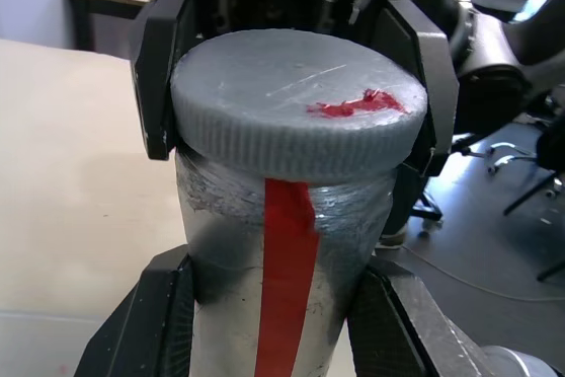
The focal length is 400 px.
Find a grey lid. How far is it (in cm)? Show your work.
Location: (248, 89)
Endpoints: (171, 89), (421, 122)
Size in the image = √((421 - 171)² + (122 - 89)²) = 252 px
Physical size ≈ 4.3 cm
Distance from the camera = focal length × physical size / size in the image = 400 × 4.3 / 252 = 6.8 cm
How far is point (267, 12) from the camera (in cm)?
11.2
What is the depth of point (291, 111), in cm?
6.3
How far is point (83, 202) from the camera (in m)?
0.290
